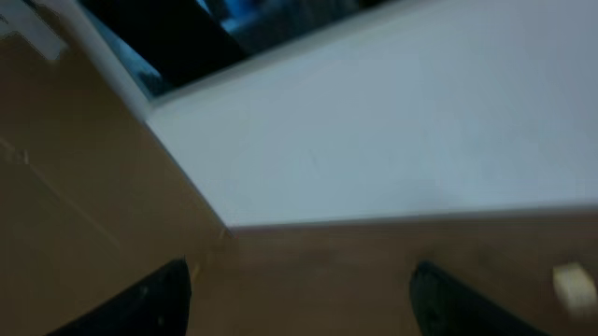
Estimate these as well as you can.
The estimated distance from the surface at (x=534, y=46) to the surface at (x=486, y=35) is 2.2in.
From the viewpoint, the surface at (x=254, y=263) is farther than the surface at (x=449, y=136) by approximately 9.1in.
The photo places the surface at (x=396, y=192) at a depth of 22.0in.
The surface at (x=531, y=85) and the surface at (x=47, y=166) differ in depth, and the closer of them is the surface at (x=531, y=85).
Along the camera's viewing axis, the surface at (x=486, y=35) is 14.3in out.
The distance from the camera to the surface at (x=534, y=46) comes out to 13.9in.
